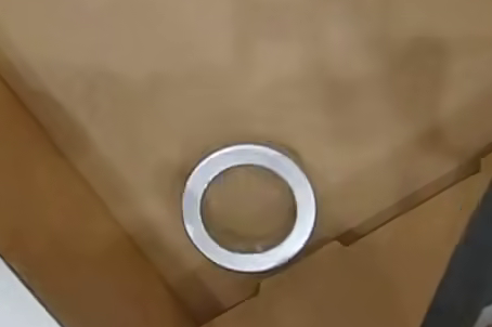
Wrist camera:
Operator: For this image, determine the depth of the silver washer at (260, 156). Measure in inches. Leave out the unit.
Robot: 7.5
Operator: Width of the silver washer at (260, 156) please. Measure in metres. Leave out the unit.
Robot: 0.049
